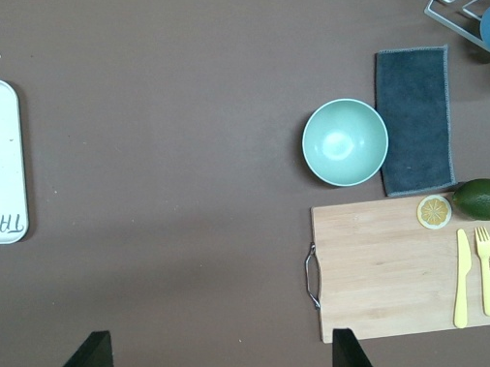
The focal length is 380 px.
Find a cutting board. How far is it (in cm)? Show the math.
Pixel: (388, 269)
Edges: (404, 198), (418, 332)
Apparent span = √((418 - 404)² + (332 - 198)²) = 135 px
Real span ≈ 23.3 cm
Depth = focal length × real span / apparent span = 380 × 23.3 / 135 = 65.6 cm
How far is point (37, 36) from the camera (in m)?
0.591
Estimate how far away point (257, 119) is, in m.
0.613
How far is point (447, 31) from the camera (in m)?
0.610
